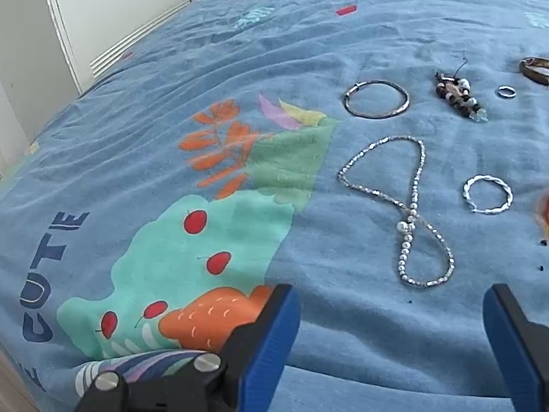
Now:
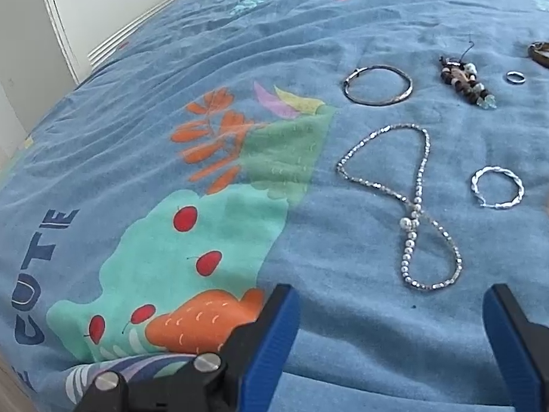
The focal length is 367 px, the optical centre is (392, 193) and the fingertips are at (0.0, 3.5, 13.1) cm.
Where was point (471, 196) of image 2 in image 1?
[463, 202]
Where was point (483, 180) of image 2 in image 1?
[474, 188]
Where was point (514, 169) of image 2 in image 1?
[503, 177]
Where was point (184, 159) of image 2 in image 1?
[192, 166]
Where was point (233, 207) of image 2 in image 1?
[241, 211]
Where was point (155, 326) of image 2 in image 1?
[168, 320]
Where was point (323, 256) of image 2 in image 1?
[326, 256]
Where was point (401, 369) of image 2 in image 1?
[398, 357]
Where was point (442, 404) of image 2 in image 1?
[436, 395]
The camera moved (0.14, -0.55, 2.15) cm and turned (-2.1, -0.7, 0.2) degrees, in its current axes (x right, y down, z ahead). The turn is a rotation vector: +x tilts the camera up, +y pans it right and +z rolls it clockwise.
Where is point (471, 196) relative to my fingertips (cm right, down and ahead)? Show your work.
In image 1: (463, 202)
Lens distortion: small
With the camera's turn undone = (463, 202) rotated by (2.1, 0.7, -0.2) degrees = (468, 188)
Disparity in y = 188 - 196 = -8 px, too small to triangulate
Depth ~ 26.2 cm
Right of the camera = (x - centre x) * depth / focal length = (471 - 392) * 26.2 / 367 = 5.6 cm
Down from the camera = (y - centre y) * depth / focal length = (196 - 193) * 26.2 / 367 = 0.2 cm
Offset = (right, down, depth) - fingertips = (5.6, 0.2, 26.2) - (0.0, 3.5, 13.1) = (5.6, -3.3, 13.1) cm
Between the fingers? no
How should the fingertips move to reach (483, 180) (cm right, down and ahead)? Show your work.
In image 1: (474, 188)
Lens distortion: small
With the camera's turn undone = (474, 188) rotated by (2.1, 0.7, -0.2) degrees = (479, 174)
Disparity in y = 174 - 180 = -6 px, too small to triangulate
Depth ~ 27.2 cm
Right of the camera = (x - centre x) * depth / focal length = (483 - 392) * 27.2 / 367 = 6.7 cm
Down from the camera = (y - centre y) * depth / focal length = (180 - 193) * 27.2 / 367 = -1.0 cm
Offset = (right, down, depth) - fingertips = (6.7, -1.0, 27.2) - (0.0, 3.5, 13.1) = (6.7, -4.5, 14.1) cm
Between the fingers? no
